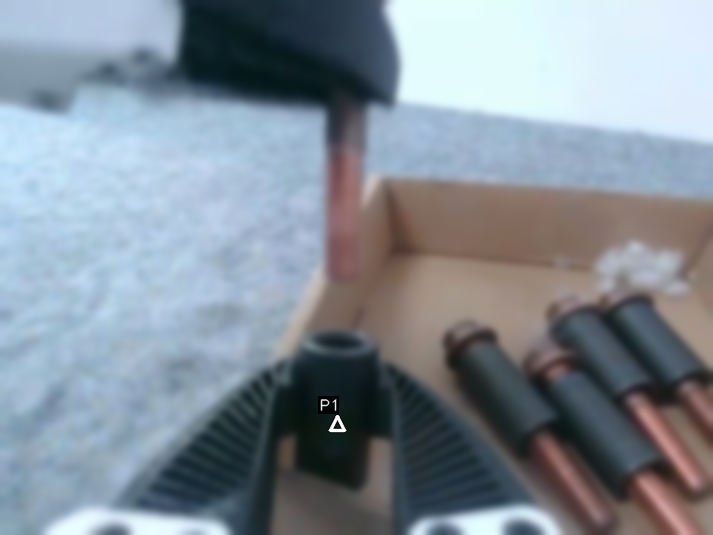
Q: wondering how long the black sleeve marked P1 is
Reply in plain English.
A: Estimated 0.037 m.
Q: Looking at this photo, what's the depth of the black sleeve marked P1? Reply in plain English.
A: 0.115 m or so.
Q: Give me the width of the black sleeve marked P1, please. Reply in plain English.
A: Roughly 0.020 m.
